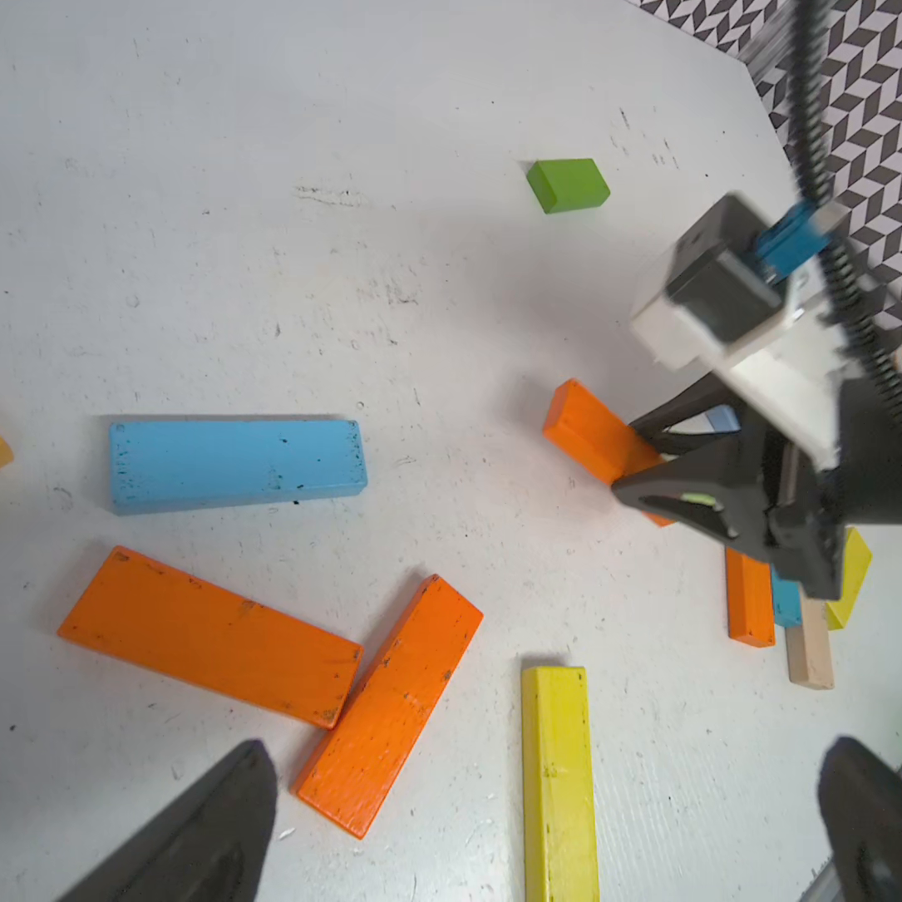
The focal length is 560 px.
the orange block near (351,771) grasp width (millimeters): 30
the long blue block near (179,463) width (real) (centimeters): 3.1
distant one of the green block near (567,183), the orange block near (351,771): green block
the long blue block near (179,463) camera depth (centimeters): 20.4
